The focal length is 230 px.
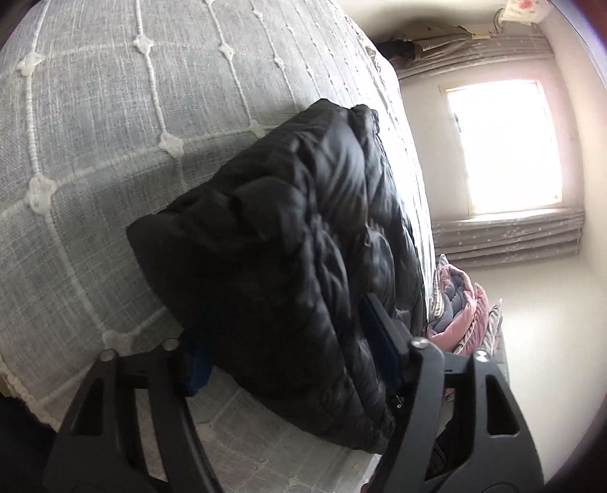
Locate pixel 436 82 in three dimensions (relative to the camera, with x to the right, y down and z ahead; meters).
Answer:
(1.399, -1.605, 1.584)

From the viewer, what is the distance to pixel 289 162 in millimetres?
96

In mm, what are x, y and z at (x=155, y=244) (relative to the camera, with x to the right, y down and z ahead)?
(-52, 0, 76)

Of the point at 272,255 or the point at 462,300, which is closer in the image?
the point at 272,255

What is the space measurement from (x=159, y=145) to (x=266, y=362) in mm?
112

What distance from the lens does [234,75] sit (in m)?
0.13

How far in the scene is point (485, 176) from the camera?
1.82 meters

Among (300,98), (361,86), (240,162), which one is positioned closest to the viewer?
(240,162)

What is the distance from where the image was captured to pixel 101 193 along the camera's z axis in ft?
0.23

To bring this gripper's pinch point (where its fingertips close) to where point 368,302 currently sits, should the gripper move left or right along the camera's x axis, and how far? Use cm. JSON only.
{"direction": "right", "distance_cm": 3.5}

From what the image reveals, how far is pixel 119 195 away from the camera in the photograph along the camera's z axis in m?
0.08

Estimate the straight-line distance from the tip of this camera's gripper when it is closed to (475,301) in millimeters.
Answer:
1509

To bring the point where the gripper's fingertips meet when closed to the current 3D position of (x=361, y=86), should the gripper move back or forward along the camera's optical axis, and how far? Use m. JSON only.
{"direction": "forward", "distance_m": 0.289}

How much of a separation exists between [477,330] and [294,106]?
56.15 inches

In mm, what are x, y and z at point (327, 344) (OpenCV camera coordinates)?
(13, 42, 90)

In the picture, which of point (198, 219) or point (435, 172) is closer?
point (198, 219)

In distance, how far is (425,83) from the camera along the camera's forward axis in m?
1.64

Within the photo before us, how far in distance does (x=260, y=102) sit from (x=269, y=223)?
0.13 meters

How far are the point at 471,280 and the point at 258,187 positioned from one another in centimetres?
286.4

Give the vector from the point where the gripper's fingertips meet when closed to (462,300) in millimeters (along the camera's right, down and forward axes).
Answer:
(958, 291, 929)

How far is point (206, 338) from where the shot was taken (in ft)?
0.26

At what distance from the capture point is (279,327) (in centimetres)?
8.5

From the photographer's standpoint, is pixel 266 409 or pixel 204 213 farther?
pixel 266 409

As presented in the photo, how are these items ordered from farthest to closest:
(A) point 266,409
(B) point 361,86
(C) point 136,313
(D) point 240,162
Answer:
(B) point 361,86 → (A) point 266,409 → (D) point 240,162 → (C) point 136,313

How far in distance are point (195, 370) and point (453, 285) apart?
1.52 m

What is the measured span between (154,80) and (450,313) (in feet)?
4.60

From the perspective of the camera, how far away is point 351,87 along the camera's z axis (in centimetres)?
35.8
